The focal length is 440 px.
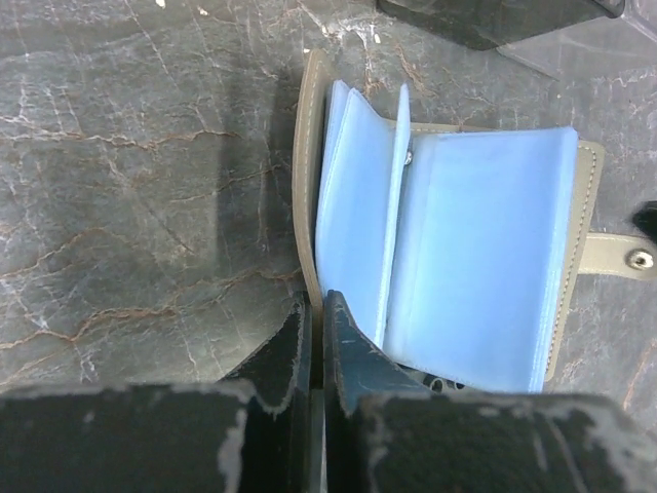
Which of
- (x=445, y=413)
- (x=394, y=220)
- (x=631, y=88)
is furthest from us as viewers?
(x=631, y=88)

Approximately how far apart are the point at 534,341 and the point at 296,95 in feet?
0.412

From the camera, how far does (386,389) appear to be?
0.074 meters

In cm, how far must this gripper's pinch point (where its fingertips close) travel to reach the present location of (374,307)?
2.8

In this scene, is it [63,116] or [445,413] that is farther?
[63,116]

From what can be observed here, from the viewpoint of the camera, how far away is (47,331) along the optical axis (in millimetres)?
128

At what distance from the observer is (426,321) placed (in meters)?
0.171

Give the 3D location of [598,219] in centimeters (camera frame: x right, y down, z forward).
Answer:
(19.2, -1.9, 31.5)

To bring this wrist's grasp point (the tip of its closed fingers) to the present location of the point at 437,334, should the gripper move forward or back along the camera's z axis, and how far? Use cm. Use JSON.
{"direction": "forward", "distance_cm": 2.1}

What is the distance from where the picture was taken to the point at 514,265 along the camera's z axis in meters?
0.158

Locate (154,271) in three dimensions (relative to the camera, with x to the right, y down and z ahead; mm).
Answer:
(-57, 8, 144)

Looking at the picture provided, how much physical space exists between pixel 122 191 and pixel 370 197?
80mm

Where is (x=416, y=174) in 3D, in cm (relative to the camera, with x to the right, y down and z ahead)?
(3.4, -2.8, 17.0)

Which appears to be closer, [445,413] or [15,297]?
[445,413]

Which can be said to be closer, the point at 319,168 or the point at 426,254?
the point at 319,168

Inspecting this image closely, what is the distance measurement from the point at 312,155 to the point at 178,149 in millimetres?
46

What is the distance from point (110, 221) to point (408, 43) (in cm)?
14.7

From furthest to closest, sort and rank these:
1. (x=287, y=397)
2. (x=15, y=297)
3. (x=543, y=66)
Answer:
(x=543, y=66) > (x=15, y=297) > (x=287, y=397)

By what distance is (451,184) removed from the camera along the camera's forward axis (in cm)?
16.6

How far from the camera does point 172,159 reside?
145 mm

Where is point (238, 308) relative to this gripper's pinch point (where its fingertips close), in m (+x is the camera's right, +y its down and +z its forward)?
(-0.030, 0.004, 0.013)

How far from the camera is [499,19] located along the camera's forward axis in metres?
0.186

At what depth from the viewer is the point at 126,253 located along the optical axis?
139 mm

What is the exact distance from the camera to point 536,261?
0.155 m

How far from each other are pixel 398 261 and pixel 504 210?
0.043 metres

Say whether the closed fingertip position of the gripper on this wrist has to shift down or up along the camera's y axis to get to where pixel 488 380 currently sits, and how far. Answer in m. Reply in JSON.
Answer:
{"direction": "down", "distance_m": 0.030}
